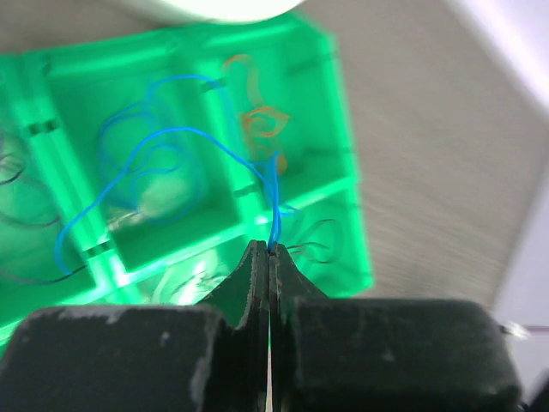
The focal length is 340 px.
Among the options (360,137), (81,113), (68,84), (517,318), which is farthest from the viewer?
(517,318)

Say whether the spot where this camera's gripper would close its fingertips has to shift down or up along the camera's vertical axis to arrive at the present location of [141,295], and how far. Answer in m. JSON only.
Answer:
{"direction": "down", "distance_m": 0.070}

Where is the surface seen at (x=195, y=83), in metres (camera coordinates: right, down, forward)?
(-0.064, -0.098, 0.266)

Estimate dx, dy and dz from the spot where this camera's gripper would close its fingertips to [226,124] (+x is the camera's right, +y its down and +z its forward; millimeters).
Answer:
(-36, -86, 123)

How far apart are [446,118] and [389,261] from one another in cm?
24.2

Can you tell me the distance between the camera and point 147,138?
317 mm

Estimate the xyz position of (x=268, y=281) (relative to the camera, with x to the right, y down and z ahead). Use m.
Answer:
(-0.002, 0.021, 0.097)

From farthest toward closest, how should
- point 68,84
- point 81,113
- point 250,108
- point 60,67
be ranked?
point 250,108, point 81,113, point 68,84, point 60,67

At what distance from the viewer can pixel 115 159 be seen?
307mm

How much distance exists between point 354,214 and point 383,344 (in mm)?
339

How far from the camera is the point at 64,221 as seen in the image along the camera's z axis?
229 mm

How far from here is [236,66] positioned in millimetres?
344

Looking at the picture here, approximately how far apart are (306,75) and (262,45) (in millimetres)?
56

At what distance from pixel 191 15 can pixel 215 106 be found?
8.1cm

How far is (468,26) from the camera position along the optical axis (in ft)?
1.677

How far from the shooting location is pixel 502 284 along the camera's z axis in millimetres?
723

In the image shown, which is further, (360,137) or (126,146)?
(360,137)

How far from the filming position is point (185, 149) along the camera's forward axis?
1.099 feet

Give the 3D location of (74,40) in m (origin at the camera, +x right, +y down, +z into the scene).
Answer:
(-0.168, -0.139, 0.278)

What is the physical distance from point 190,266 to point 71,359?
33.8cm

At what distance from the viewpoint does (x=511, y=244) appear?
2.326 feet

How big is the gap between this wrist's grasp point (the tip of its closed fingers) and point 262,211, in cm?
15.1

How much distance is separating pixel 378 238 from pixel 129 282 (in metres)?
0.364

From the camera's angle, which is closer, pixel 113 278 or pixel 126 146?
pixel 113 278

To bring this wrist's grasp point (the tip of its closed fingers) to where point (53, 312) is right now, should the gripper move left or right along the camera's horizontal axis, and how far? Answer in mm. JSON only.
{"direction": "left", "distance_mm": 19}

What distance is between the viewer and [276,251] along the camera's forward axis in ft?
0.413

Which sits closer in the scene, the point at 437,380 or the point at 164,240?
the point at 437,380
